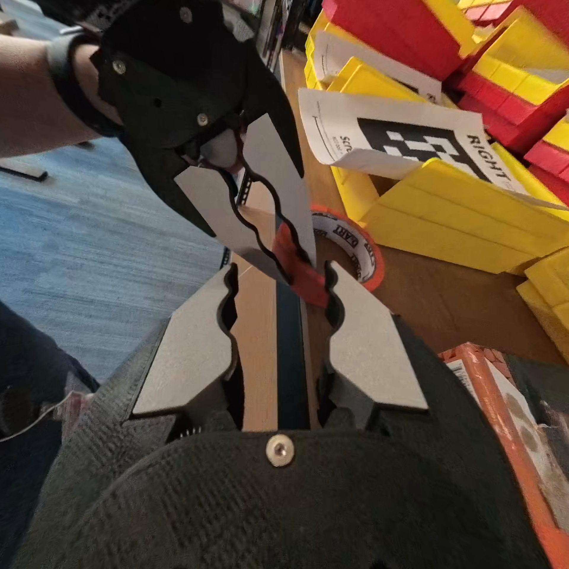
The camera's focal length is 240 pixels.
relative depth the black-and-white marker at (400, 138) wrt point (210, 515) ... 26.4 centimeters
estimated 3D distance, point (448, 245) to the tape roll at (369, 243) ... 13.1 centimeters
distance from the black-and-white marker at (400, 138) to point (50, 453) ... 47.6 centimeters
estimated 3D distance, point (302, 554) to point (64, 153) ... 241.9 centimeters
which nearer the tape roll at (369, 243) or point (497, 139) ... the tape roll at (369, 243)
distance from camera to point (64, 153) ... 165.3 centimeters
